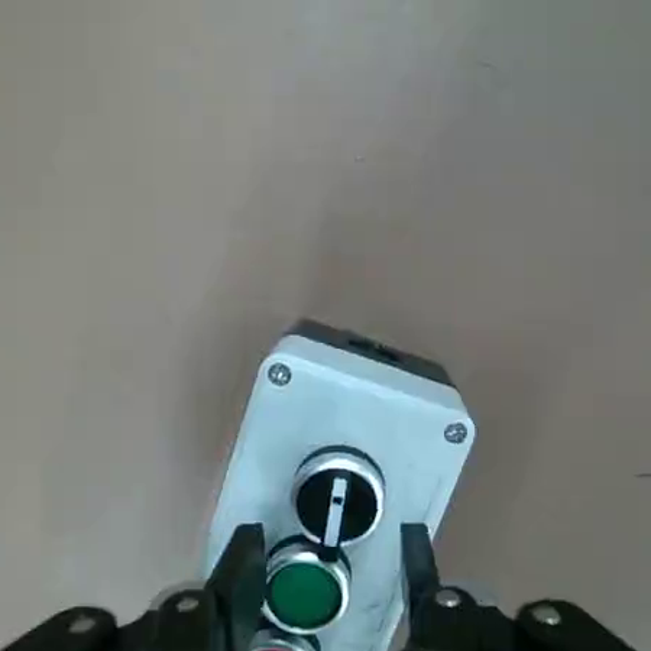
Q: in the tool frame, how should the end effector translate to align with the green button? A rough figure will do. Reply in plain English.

0 in left and 1 in down, roughly.

